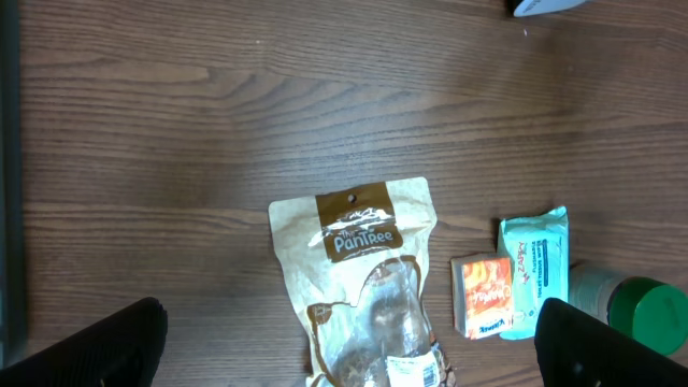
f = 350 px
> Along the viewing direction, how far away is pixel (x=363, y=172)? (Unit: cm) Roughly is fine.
Around 33 cm.
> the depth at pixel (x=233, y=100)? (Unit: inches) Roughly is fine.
Around 12 in.
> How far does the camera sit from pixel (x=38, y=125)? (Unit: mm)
Around 279 mm.
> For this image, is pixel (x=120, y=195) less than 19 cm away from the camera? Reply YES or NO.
NO.
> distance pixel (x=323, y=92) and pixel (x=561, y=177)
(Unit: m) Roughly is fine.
Around 0.27 m.
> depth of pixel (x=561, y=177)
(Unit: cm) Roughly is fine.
Around 38 cm.
